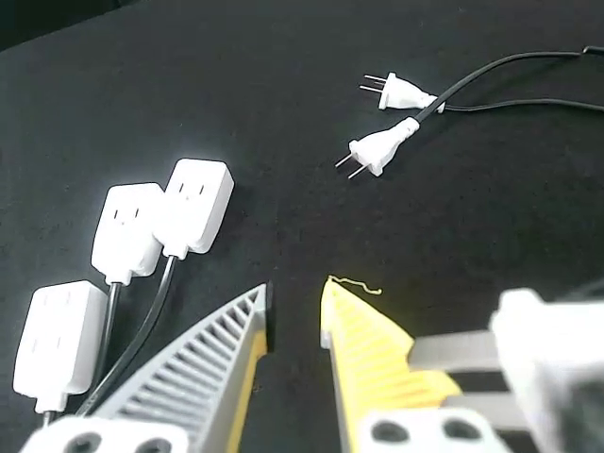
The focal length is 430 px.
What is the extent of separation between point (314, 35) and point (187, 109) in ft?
0.473

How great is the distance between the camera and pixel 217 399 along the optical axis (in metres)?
0.086

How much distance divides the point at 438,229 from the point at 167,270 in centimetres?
16.7

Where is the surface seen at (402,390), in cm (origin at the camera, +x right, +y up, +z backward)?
(2.1, -3.4, -9.0)

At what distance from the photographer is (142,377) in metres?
0.091

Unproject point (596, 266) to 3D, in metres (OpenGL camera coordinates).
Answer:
(0.147, -0.019, -0.213)

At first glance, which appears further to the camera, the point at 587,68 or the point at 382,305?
the point at 587,68

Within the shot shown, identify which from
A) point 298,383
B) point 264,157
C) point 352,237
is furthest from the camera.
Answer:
point 264,157

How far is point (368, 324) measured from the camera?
0.113m

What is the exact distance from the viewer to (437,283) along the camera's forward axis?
22.9 centimetres

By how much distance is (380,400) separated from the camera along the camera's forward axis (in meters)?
0.088

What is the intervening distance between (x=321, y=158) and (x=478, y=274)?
0.466 feet

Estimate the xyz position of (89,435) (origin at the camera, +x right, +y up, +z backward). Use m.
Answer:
(-0.036, -0.036, -0.074)

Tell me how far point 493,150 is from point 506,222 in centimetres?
6.0

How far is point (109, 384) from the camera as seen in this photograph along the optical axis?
234 mm

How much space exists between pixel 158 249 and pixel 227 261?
0.155 feet

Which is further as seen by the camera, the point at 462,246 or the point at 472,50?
the point at 472,50

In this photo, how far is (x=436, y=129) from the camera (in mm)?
304

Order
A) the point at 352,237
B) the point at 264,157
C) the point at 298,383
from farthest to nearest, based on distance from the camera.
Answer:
the point at 264,157 → the point at 352,237 → the point at 298,383

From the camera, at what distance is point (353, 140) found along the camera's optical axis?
0.319 metres

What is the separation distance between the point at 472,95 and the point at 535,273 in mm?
157

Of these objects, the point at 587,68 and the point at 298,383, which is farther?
the point at 587,68

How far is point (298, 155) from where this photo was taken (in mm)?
325
